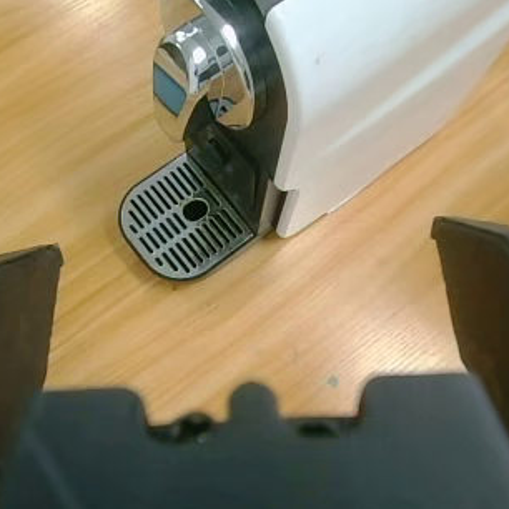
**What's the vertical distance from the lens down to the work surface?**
35.8 centimeters.

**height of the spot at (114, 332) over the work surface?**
0.0 centimeters.

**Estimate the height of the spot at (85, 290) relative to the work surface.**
0.0 centimeters.

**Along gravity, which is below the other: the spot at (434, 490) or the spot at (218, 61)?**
The spot at (218, 61).

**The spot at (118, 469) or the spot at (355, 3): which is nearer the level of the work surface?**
The spot at (355, 3).

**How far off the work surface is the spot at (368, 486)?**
30.7 centimeters.

